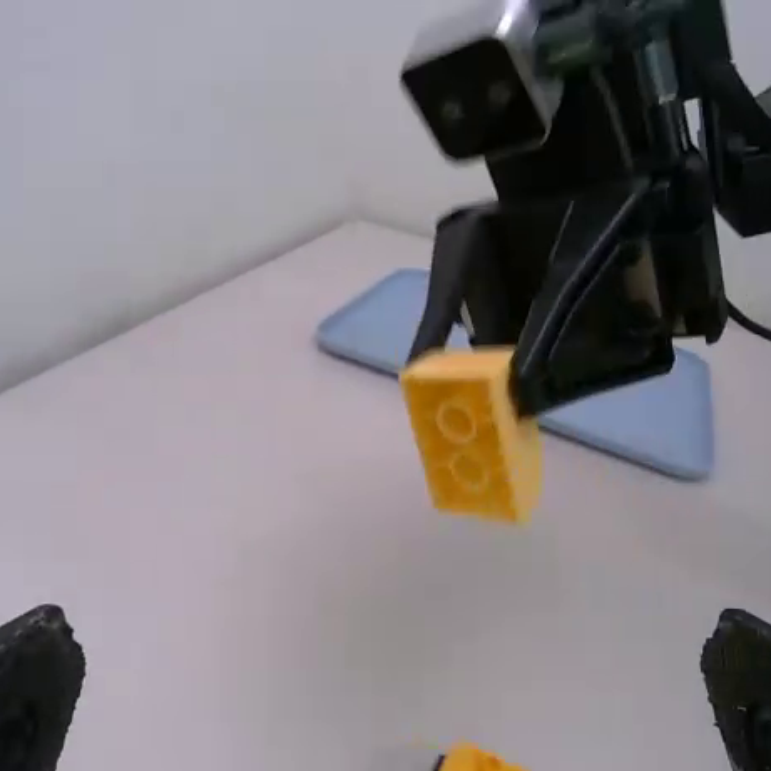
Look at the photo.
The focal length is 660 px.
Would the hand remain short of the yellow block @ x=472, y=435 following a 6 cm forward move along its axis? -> Yes
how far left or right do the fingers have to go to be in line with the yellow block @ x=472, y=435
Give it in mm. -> 23 right
